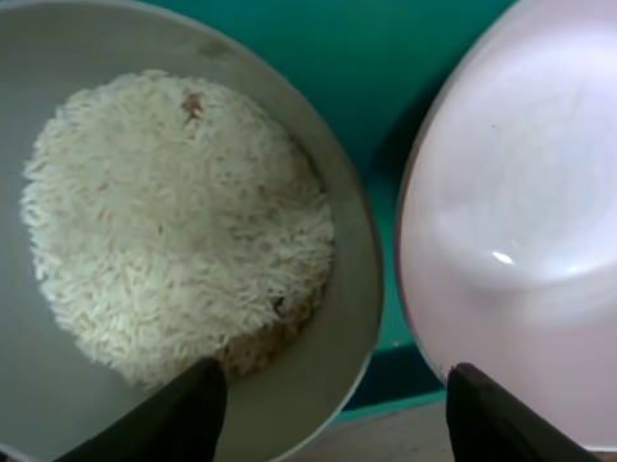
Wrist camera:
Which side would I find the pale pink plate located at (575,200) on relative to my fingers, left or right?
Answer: right
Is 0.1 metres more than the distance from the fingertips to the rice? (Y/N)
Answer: Y
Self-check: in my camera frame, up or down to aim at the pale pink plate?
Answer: up
